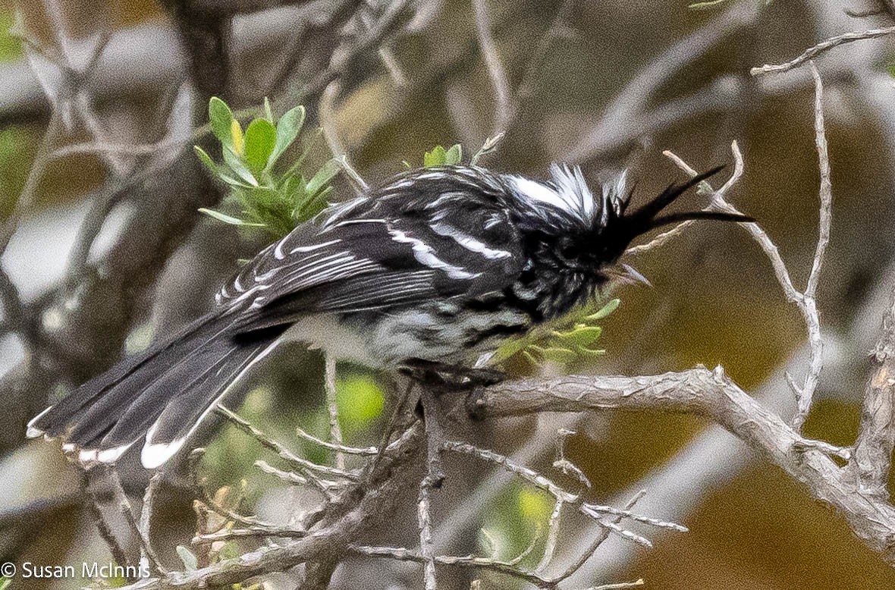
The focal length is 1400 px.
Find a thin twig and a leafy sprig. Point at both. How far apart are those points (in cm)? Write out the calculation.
Thin twig: at (817, 261), depth ≈ 22.8 cm
Leafy sprig: at (262, 174), depth ≈ 23.8 cm
Gap across the image ≈ 9.3 cm
Depth gap = 23.8 − 22.8 = 1.0 cm
Total distance = √(gap across the image² + depth gap²) = √(9.3² + 1.0²) = 9.4 cm
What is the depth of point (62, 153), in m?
0.30
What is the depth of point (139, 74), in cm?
32.3
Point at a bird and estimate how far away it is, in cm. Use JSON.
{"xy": [376, 293], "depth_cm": 23.9}
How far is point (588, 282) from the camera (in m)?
0.25
